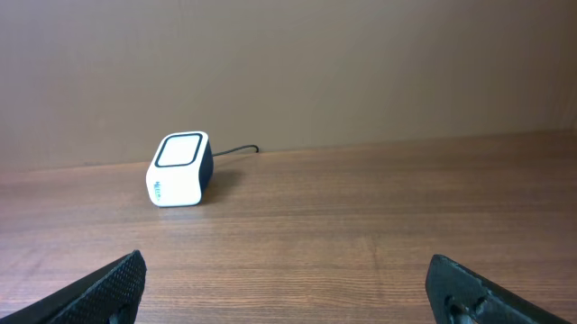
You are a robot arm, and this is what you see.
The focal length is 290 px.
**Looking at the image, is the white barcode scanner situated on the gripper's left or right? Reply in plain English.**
Left!

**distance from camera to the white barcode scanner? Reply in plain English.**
Approximately 46.3 centimetres.

